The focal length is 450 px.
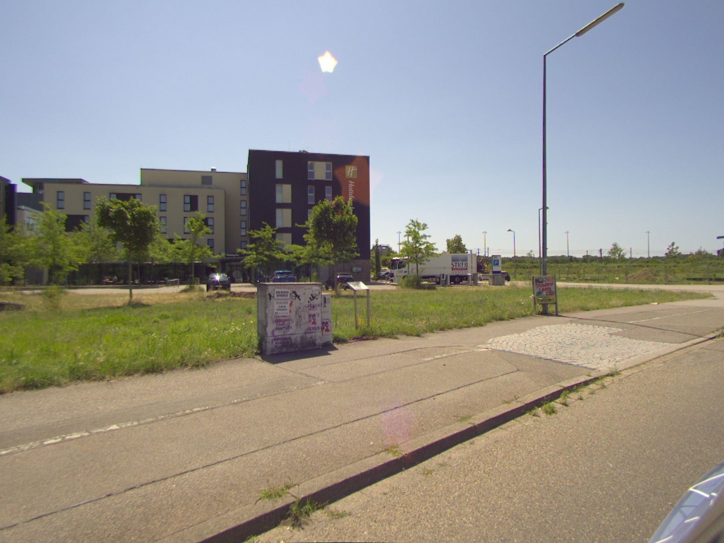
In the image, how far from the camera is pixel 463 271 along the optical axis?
50.3 metres

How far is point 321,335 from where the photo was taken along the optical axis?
790 centimetres

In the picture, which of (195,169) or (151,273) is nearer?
(151,273)

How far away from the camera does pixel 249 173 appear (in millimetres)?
54916

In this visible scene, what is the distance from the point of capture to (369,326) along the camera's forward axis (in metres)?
9.56

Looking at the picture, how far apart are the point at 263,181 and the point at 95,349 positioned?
165 ft

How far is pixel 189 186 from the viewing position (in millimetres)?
63766

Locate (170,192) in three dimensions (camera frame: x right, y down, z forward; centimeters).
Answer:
(-2680, -1067, 6147)

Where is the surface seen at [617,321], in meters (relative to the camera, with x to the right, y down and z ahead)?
(6.74, 1.26, 12.21)

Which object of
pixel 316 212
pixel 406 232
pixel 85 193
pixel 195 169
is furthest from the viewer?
pixel 195 169

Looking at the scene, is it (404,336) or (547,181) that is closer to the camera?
(404,336)

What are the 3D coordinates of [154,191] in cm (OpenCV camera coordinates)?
(-2880, -1073, 6090)

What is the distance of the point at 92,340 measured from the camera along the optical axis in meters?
8.71

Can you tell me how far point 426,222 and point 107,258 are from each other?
39.4 m

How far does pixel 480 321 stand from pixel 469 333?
1998mm

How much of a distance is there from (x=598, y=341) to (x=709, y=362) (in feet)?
6.40

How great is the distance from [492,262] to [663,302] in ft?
91.2

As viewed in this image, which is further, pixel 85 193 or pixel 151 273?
pixel 85 193

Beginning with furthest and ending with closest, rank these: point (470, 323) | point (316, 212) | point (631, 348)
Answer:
1. point (316, 212)
2. point (470, 323)
3. point (631, 348)

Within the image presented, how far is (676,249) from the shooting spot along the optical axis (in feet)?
241

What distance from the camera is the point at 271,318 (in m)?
7.24

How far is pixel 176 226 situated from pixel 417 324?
59.0 m

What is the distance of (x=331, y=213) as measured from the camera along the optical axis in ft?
92.1
